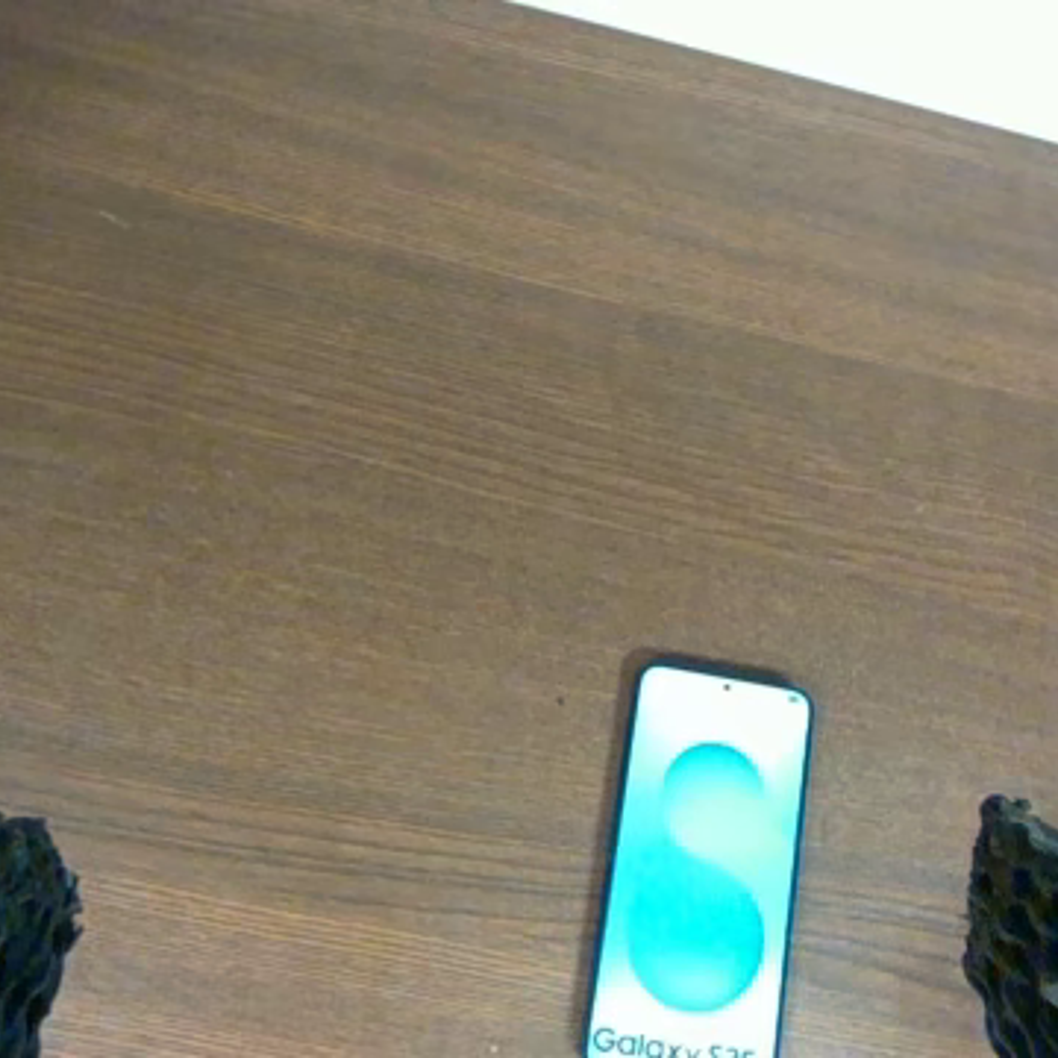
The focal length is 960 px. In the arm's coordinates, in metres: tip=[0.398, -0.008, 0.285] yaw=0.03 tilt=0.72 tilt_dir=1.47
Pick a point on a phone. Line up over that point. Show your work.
Phone: at (715, 768)
Where the gripper would land: (430, 805)
Offset right in the picture ≈ 0.115 m
Offset up in the picture ≈ 0.017 m
Picture right, in the arm's axes = (cos(yaw), sin(yaw)) = (cos(0.03), sin(0.03)) = (1.000, 0.030)
Picture up, in the arm's axes = (-sin(yaw), cos(yaw)) = (-0.030, 1.000)
Move = offset right × picture right + offset up × picture up = 0.115 × (1.000, 0.030) + 0.017 × (-0.030, 1.000) = (0.114, 0.020) m
Goal = tip + move = (0.398, -0.008) + (0.114, 0.020) = (0.512, 0.012) m
Length of the move = √(0.114² + 0.020²) = 0.116 m
Already lined up (within 0.02 m)? 0.116 ≥ 0.02, so no
